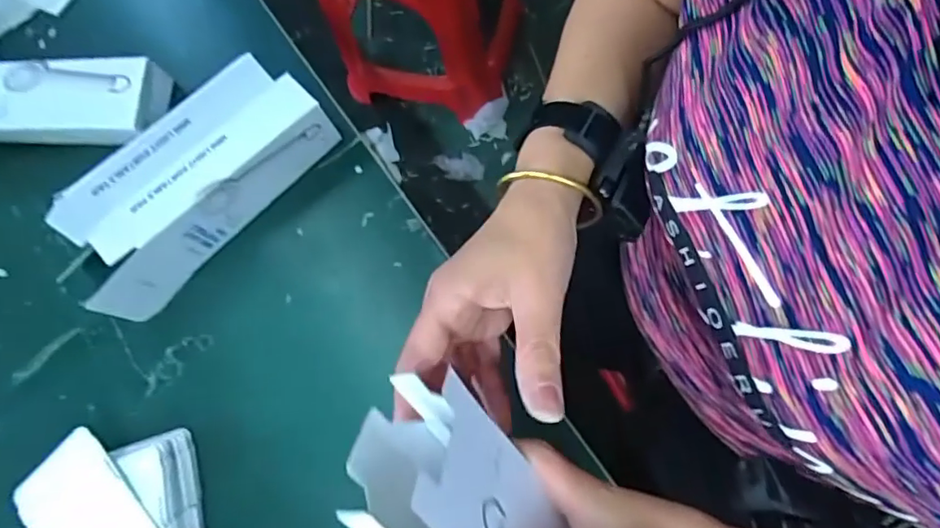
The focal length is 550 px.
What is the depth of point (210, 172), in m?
0.39
